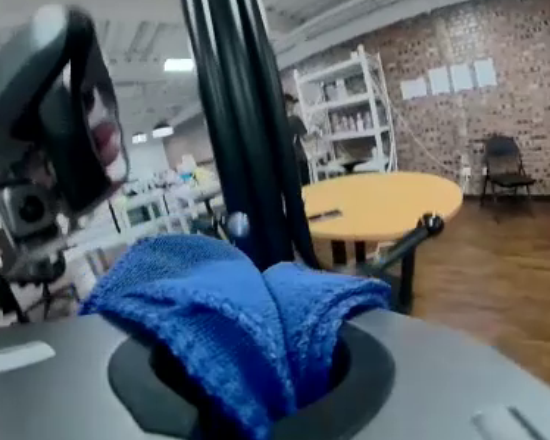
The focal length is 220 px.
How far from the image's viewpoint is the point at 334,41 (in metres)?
2.690

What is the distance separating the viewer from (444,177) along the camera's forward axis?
2.633 m

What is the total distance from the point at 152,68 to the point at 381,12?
397.8 centimetres

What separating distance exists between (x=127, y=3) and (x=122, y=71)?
2.126 metres

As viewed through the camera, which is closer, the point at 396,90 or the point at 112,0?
the point at 112,0

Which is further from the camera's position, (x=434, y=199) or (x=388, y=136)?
(x=388, y=136)

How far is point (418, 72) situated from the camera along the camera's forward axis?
223.0 centimetres

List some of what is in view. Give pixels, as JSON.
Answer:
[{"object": "cloth", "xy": [218, 314]}, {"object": "pole", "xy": [233, 99]}]

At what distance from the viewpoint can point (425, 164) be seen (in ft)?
8.964

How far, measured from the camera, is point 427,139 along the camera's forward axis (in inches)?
101.07

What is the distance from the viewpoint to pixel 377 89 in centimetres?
254.4

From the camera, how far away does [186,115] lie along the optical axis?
4.566 meters

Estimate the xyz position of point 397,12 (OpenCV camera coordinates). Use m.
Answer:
(1.710, -2.602, 1.935)

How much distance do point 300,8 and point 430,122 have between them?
8.420 feet

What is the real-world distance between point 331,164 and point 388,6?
8.023 feet

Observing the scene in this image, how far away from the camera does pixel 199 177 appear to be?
9.407 feet

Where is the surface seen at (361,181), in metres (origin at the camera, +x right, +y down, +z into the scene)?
(0.658, -0.275, 1.624)

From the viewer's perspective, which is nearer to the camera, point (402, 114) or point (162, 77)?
point (402, 114)
